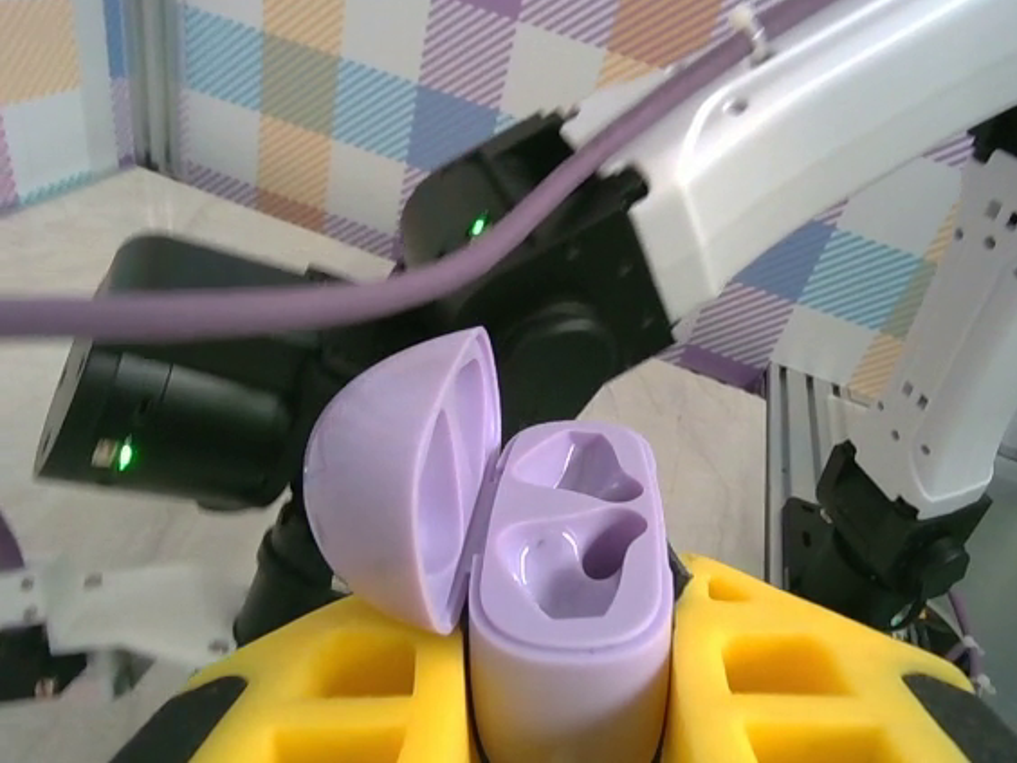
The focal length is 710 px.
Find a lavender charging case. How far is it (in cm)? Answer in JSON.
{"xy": [563, 655], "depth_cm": 6.0}
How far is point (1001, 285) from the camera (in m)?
0.31
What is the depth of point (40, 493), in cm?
41.5
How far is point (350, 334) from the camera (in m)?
0.20
